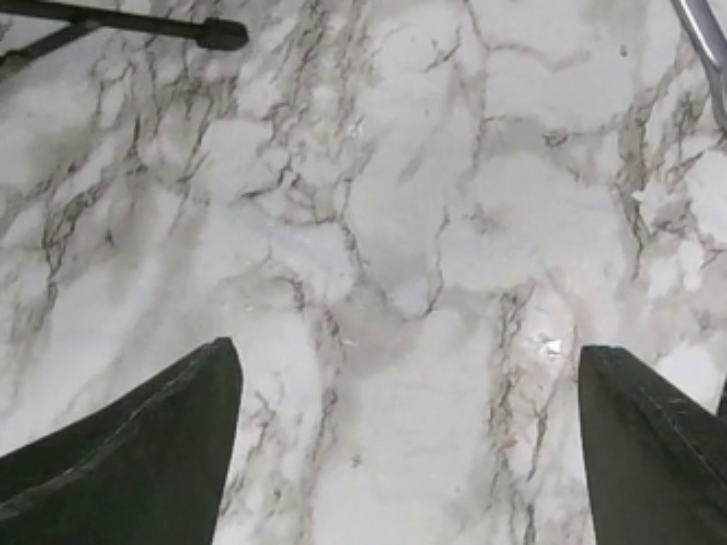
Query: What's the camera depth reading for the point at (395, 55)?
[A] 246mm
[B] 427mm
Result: B
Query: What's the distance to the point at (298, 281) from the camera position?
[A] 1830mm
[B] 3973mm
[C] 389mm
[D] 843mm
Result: C
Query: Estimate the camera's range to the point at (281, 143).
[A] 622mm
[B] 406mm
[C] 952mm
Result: B
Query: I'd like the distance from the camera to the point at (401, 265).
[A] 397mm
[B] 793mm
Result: A
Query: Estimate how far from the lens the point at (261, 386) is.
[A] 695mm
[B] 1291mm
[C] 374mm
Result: C
